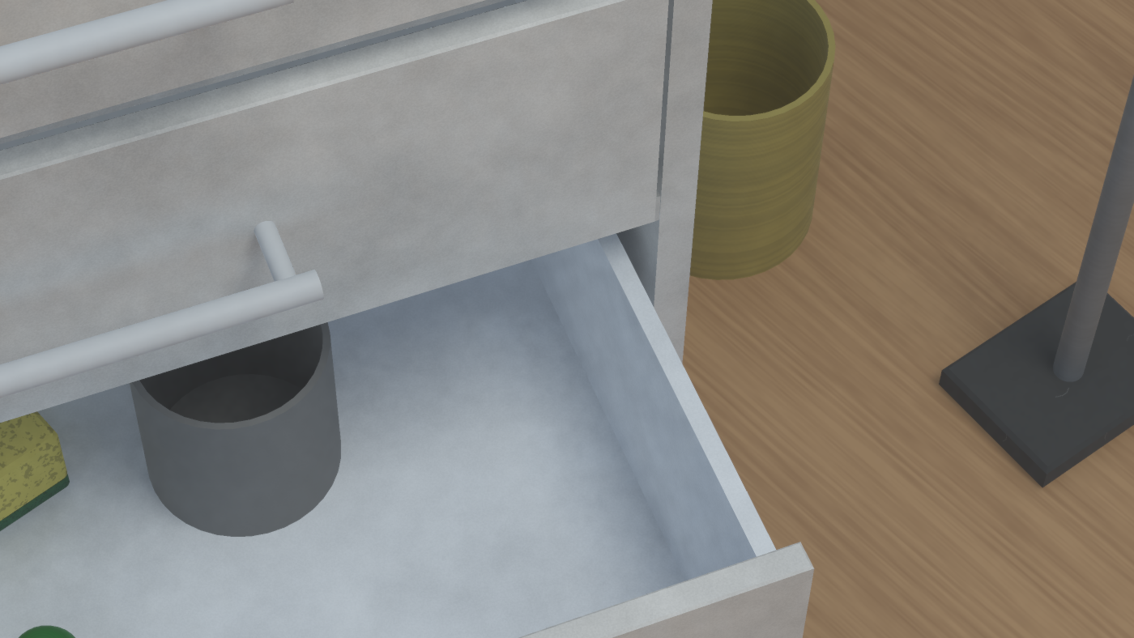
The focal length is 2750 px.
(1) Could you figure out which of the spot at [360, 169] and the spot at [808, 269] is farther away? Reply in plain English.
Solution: From the camera's viewpoint, the farther of the spot at [360, 169] and the spot at [808, 269] is the spot at [808, 269].
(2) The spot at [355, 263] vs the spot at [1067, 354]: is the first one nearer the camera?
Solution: Yes.
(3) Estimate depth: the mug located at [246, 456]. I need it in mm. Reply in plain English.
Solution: Measured from the camera, the mug located at [246, 456] is 1098 mm away.
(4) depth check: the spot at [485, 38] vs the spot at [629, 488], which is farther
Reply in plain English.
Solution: Between the spot at [485, 38] and the spot at [629, 488], the one lying at greater depth is the spot at [629, 488].
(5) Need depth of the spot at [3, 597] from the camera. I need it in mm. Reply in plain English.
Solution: The photo places the spot at [3, 597] at a depth of 1129 mm.
